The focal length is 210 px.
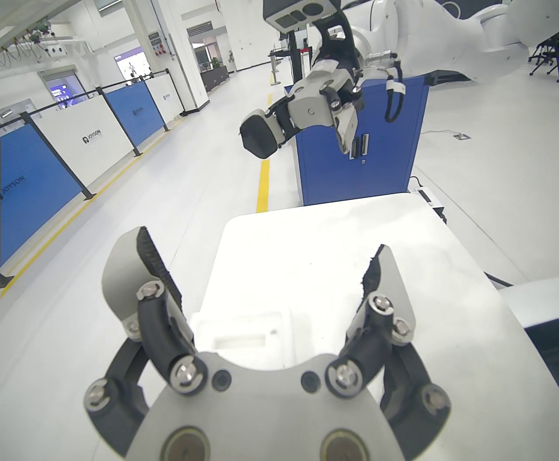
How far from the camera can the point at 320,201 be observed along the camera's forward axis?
130.1 centimetres

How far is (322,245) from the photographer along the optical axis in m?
0.537

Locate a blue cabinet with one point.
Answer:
[358,175]

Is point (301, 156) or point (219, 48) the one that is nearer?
point (301, 156)

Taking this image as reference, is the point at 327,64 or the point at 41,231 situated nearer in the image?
the point at 327,64

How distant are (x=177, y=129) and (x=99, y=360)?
4919 millimetres

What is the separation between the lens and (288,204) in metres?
1.758

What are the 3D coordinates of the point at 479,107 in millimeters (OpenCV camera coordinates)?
(2622, -1564, 2338)

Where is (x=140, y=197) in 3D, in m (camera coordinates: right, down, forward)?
(-1.513, -0.435, 2.465)

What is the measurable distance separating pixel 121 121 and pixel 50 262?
112.35 inches

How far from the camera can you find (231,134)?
3.485 meters

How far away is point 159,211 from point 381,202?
6.858 ft

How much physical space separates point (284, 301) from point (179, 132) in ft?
16.249

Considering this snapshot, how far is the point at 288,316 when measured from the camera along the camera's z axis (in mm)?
377

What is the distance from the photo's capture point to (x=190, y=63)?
16.405ft

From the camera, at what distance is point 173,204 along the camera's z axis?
7.092ft

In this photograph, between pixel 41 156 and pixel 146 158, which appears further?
pixel 146 158

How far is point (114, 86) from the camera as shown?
369.3 cm
